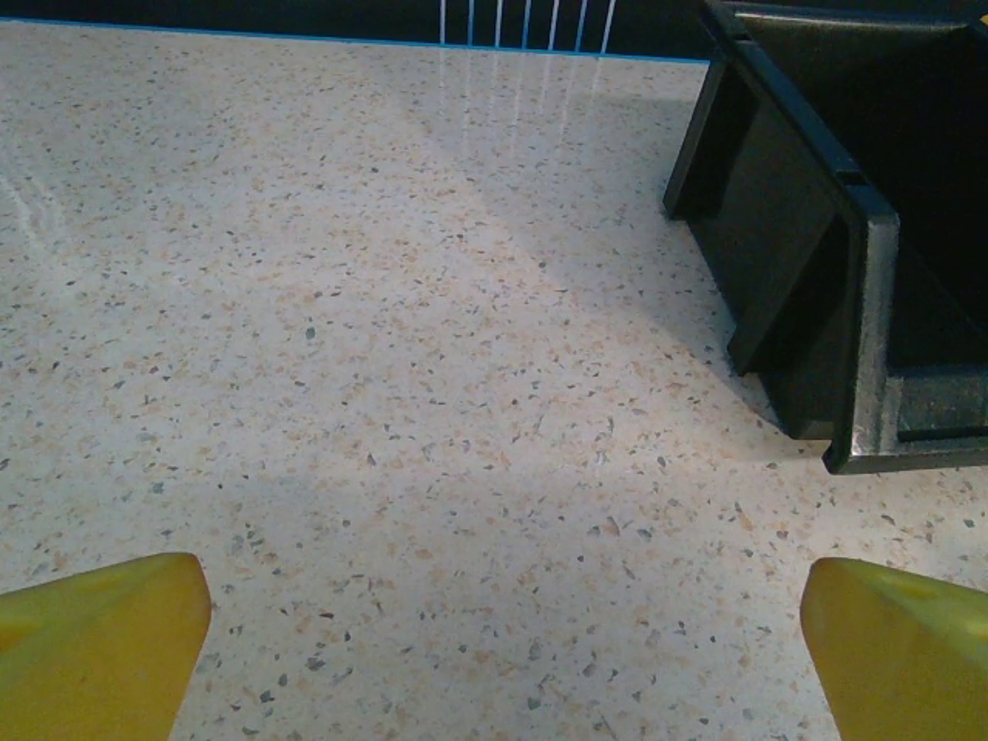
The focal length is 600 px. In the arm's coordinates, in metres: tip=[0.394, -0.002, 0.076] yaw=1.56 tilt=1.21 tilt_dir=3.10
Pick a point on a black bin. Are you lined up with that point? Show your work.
Black bin: pixel (828, 184)
Going straight down, the gripper lands at: (476, 698)
Error right in the picture ≈ 0.088 m
Error up in the picture ≈ 0.111 m
Picture right, in the arm's axes = (cos(yaw), sin(yaw)) = (cos(1.56), sin(1.56)) = (0.011, 1.000)
Picture up, in the arm's axes = (-sin(yaw), cos(yaw)) = (-1.000, 0.011)
Move = error right · picture right + error up · picture up = 0.088 · (0.011, 1.000) + 0.111 · (-1.000, 0.011) = (-0.110, 0.089) m
New position = tip + move = (0.394, -0.002) + (-0.110, 0.089) = (0.284, 0.087) m
Length of the move = √((-0.110)² + 0.089²) = 0.141 m
Lined up (within 0.02 m)? 0.141 ≥ 0.02, so no
